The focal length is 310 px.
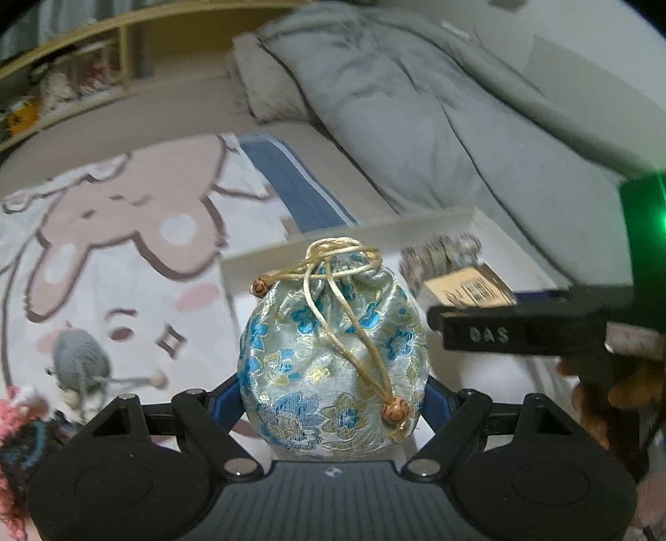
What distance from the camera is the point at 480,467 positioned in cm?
5.6

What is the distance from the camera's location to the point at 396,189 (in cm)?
43.4

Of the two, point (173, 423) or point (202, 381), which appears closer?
point (173, 423)

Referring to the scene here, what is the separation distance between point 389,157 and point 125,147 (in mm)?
525

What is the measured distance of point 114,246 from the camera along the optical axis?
11.79 inches

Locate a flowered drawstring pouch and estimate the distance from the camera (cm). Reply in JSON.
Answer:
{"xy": [333, 358], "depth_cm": 11.9}

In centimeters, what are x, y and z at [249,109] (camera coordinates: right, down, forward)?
(-20.2, -47.3, 62.5)

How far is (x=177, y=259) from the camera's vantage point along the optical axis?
0.304m

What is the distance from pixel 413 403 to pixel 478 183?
1.182ft

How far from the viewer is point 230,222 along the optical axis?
343mm

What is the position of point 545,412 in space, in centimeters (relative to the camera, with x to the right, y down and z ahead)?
(6.7, 3.4, 7.8)

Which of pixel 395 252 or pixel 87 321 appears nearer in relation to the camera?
pixel 87 321

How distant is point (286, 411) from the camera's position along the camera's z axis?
11.7 cm

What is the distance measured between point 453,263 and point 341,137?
362mm

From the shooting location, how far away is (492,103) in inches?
18.71

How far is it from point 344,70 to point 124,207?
1.605 feet

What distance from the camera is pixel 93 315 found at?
0.244 m

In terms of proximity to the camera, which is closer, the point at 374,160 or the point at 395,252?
the point at 395,252
